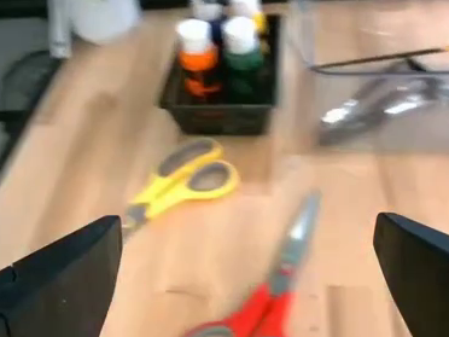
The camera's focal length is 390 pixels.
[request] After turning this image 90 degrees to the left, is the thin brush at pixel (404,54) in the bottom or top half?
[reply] Top.
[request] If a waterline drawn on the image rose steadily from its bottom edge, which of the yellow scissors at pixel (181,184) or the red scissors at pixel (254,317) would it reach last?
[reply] The yellow scissors.
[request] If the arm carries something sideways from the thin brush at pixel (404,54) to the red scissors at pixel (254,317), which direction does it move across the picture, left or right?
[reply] Left.
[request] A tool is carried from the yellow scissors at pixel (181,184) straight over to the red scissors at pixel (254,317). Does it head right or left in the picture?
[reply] Right.
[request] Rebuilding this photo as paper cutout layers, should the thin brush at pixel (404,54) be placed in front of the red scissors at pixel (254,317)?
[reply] No.
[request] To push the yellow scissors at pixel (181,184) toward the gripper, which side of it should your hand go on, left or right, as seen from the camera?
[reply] Left.
